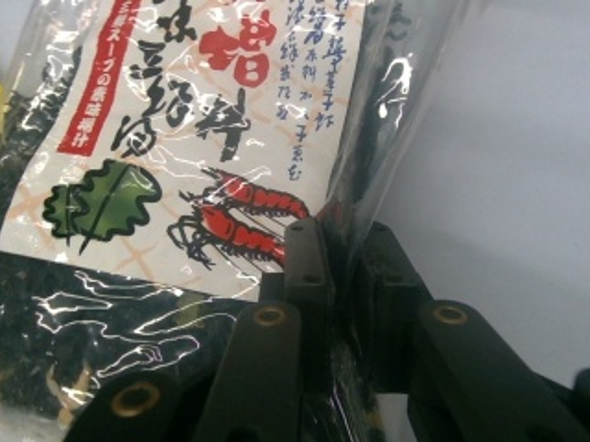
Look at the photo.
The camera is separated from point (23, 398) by 0.09 metres.
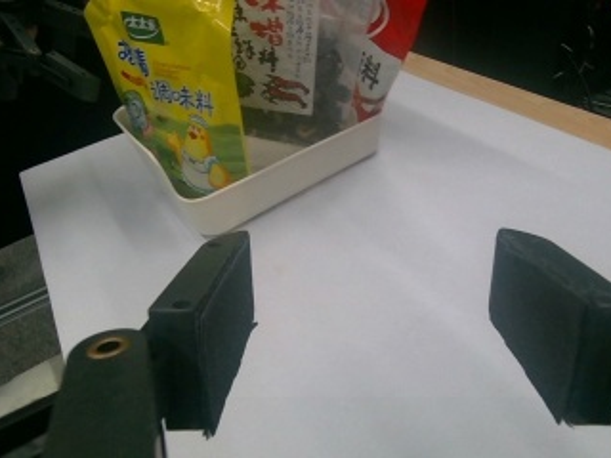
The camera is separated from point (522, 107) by 0.51 metres.
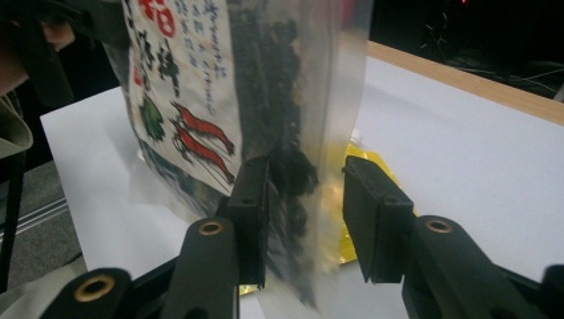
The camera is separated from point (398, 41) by 1.65 metres.
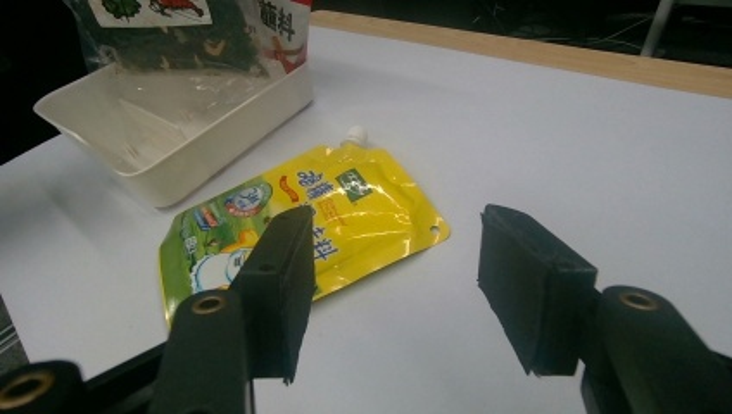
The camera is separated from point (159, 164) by 0.31 metres.
